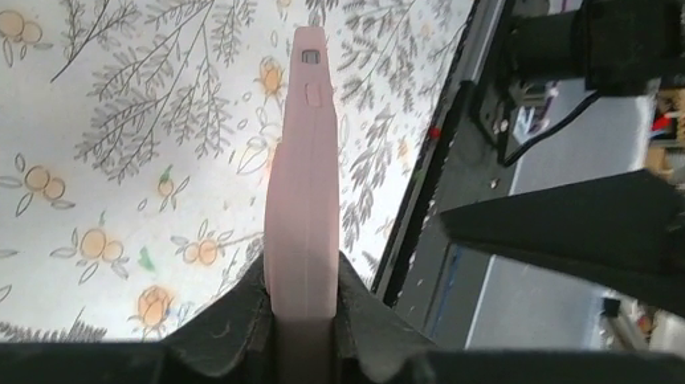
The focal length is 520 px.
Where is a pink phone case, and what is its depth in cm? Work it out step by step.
Location: (301, 209)
Edge pixels: (265, 242), (338, 242)
Size in the image = 338 - 265 = 73 px
Actual size ≈ 1.3 cm
Depth = focal length * actual size / size in the image = 520 * 1.3 / 73 = 9.3 cm
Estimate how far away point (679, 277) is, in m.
0.131
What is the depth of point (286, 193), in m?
0.091
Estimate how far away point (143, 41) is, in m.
0.239
